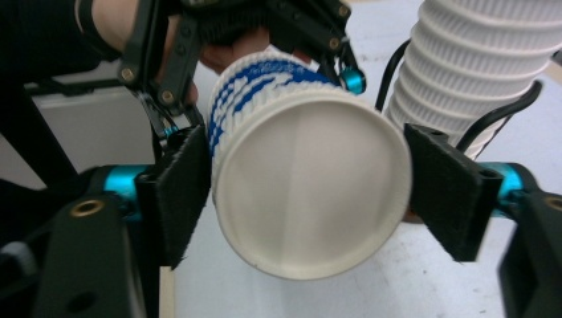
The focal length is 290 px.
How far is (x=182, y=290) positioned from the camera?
0.735 ft

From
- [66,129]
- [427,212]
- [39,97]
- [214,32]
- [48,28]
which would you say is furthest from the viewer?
[39,97]

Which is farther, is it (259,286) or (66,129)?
(66,129)

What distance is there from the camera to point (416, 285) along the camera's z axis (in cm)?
22.5

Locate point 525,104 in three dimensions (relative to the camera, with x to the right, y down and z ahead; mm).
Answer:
(143, -32, 167)

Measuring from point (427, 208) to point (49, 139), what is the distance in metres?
0.53

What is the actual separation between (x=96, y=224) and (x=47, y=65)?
34.0 centimetres

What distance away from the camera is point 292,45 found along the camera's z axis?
0.559 ft

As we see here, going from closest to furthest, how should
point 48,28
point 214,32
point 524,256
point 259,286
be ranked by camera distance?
1. point 524,256
2. point 214,32
3. point 259,286
4. point 48,28

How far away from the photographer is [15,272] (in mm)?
62

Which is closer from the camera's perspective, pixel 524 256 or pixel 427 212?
pixel 524 256

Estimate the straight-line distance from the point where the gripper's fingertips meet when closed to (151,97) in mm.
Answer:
90

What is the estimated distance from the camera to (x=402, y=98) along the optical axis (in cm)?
20.8

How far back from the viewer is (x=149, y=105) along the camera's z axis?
14.6 cm

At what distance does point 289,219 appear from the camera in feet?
0.27

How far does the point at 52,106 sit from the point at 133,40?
159.1 cm

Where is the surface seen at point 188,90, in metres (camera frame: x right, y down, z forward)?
(-0.049, -0.036, 0.152)

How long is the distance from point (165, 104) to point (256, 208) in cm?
9.1

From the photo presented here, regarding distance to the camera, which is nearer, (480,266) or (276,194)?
(276,194)

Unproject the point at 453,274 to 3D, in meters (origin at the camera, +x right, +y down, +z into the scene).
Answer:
(0.139, 0.093, 0.229)

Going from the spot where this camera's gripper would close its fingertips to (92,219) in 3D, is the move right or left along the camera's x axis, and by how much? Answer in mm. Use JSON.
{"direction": "left", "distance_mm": 48}

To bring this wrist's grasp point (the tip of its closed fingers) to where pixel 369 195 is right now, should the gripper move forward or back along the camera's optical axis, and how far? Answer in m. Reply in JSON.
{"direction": "back", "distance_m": 0.028}

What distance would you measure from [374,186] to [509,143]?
32.5cm

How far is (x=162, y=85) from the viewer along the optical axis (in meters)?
0.14

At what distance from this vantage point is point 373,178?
83 mm

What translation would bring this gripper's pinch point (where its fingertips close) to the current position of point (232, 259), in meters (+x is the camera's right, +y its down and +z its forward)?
(-0.049, 0.077, 0.128)

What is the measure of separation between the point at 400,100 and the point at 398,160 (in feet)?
0.48
